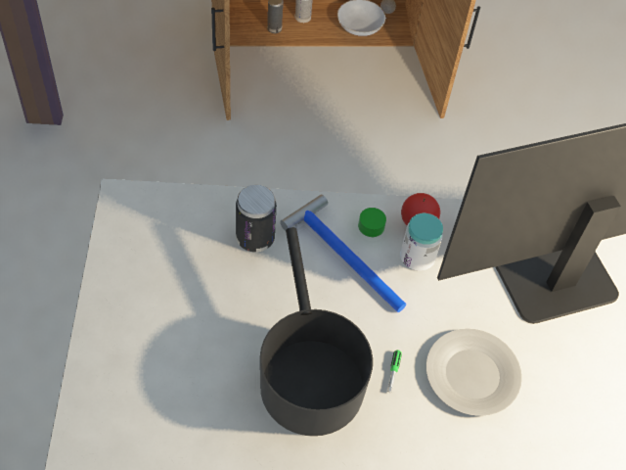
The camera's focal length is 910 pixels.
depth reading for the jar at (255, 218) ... 1.77 metres
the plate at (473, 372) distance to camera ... 1.73 metres
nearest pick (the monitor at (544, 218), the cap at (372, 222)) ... The monitor
